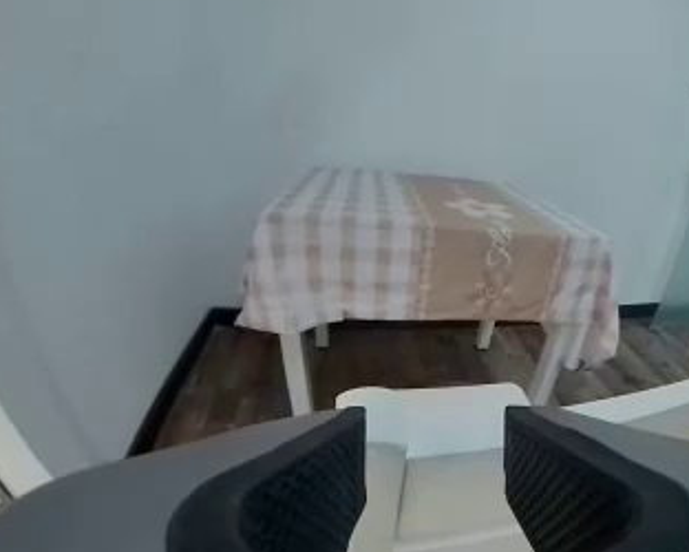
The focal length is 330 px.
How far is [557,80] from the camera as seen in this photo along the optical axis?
103.2cm

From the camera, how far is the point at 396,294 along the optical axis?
2.348 ft

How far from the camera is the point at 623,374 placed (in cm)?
115.9

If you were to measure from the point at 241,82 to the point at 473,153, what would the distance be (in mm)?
923

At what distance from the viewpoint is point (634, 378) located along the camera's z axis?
3.680 ft

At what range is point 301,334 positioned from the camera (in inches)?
33.18

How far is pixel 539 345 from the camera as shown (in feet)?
4.629

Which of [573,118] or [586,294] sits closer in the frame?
[586,294]

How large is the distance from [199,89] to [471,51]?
102.5 cm

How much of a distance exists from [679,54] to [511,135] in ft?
3.541

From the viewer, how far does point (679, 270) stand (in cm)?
125.0

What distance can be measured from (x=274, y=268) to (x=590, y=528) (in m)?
0.659

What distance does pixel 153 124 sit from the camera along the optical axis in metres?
0.952

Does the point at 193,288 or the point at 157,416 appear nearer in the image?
the point at 157,416

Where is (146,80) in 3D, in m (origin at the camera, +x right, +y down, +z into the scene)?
(-0.604, -0.539, 0.864)

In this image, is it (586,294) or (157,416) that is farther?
(157,416)

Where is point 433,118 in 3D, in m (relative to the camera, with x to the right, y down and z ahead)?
(0.316, -0.601, 1.143)

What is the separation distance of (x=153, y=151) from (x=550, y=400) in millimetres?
1646

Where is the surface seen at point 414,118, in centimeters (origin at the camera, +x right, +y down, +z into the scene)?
(24.0, -59.5, 115.0)

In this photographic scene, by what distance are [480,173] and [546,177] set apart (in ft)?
1.041

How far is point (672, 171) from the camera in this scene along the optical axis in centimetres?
113.1
